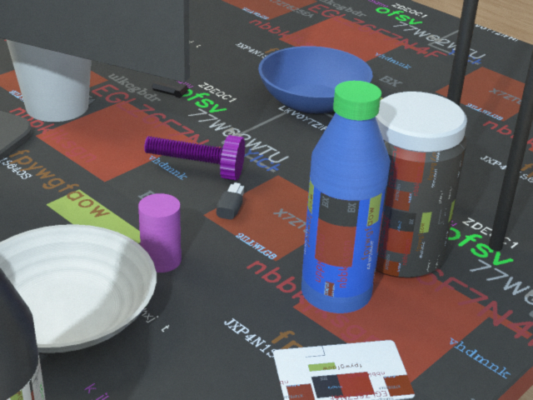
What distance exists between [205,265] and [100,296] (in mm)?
86

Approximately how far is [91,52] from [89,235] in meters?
0.14

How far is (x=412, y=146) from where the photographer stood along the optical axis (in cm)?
62.1

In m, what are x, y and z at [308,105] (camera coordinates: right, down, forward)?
(0.040, -0.091, 0.864)

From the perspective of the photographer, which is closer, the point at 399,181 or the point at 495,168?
the point at 399,181

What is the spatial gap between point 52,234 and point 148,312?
3.90 inches

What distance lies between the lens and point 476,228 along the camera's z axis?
0.75 m

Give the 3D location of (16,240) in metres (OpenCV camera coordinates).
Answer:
(-0.185, 0.030, 0.665)

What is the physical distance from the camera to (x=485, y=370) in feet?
2.01

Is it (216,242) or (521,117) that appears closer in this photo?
(521,117)

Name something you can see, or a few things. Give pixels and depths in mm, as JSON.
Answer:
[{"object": "jar", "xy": [419, 181], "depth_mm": 632}]

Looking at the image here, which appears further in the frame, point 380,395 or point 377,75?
point 377,75

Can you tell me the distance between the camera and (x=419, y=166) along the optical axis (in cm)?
62.6

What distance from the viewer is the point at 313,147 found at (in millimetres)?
845

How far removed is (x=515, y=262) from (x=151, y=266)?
287mm

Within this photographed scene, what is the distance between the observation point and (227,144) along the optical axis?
773 mm

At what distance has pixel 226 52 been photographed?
1007 millimetres

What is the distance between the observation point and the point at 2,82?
0.93 metres
